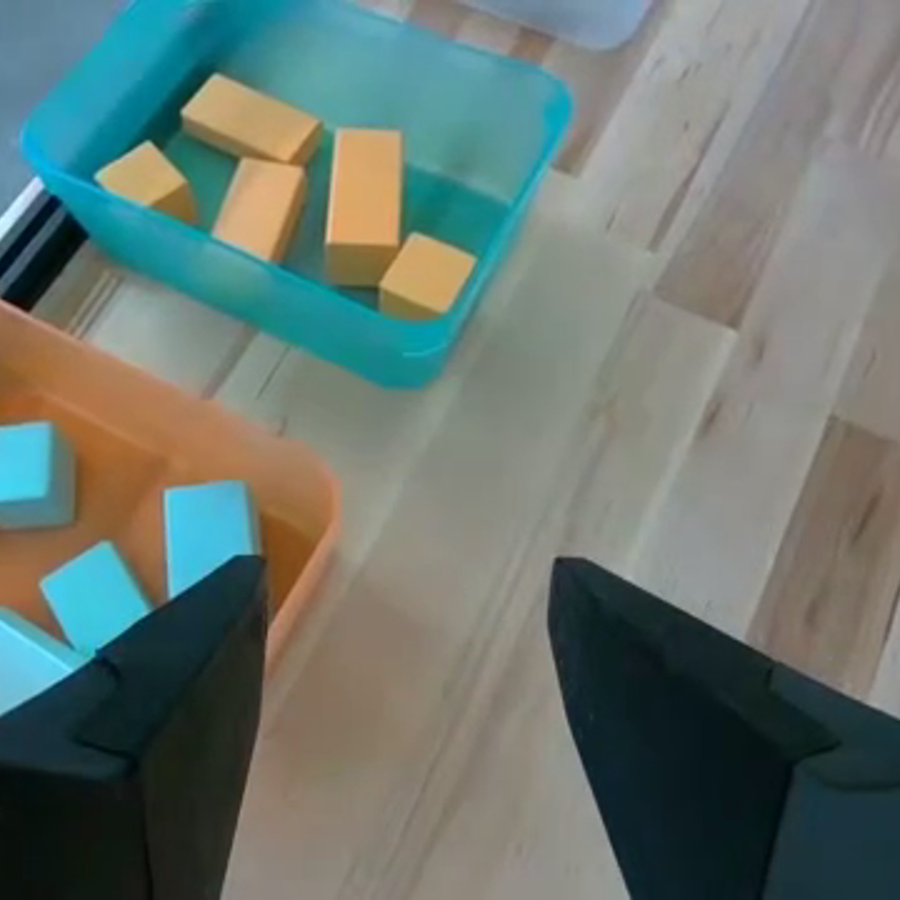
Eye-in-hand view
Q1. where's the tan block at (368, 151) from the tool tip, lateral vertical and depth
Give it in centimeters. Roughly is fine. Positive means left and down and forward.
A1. (0, -6, 27)

